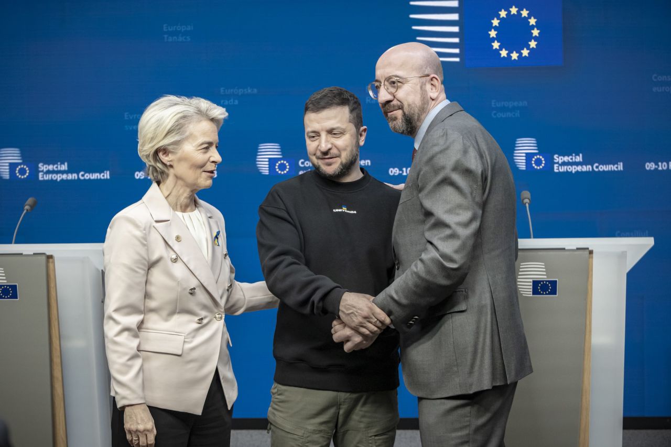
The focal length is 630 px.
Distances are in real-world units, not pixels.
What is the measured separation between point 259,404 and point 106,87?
242 cm

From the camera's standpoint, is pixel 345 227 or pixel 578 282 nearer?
pixel 345 227

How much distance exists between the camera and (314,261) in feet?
6.63

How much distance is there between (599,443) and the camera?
2570 mm

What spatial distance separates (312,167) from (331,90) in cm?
202

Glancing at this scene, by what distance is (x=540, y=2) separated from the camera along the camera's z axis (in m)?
4.18

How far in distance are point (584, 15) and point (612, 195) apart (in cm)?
122

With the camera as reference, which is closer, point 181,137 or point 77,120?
point 181,137

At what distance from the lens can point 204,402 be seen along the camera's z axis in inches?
76.3

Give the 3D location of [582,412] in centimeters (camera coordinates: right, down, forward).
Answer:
(99, 76, 255)

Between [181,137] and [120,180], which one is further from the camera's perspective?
[120,180]

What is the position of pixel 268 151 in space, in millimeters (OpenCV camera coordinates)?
(-459, -489, 4301)

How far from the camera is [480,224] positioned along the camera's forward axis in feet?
5.85

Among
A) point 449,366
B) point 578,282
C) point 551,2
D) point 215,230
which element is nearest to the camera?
point 449,366

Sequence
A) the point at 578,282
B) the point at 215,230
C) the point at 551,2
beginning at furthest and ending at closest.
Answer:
the point at 551,2
the point at 578,282
the point at 215,230

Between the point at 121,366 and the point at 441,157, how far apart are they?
3.58ft

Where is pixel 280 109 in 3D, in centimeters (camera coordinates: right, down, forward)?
(-37, -77, 430)

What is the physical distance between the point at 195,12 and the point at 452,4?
1.73 metres

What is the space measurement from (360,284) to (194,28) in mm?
2917

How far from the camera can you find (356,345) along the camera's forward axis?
1912 millimetres

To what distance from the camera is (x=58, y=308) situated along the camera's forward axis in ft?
8.13

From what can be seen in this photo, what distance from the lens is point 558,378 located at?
257cm

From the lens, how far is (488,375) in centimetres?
174
